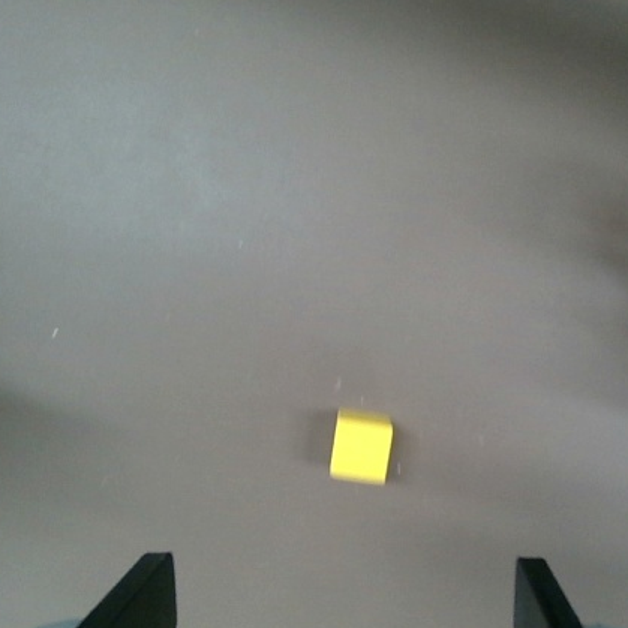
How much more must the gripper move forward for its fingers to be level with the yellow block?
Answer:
13.8 inches
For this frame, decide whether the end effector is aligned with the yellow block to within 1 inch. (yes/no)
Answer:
No
